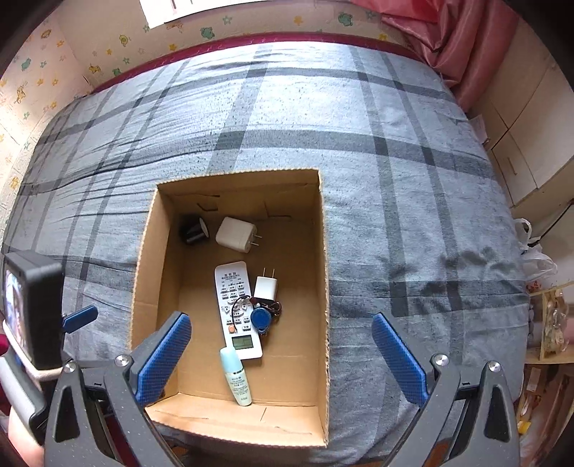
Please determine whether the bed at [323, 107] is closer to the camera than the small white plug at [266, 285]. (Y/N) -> N
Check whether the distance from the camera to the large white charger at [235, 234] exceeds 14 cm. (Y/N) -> Y
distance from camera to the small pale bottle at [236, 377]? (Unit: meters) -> about 0.241 m
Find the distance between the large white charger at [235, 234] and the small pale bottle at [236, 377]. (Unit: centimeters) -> about 19.7 cm
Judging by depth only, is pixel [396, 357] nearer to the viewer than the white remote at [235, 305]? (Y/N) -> Y
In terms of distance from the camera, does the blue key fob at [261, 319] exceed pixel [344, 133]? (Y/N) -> N
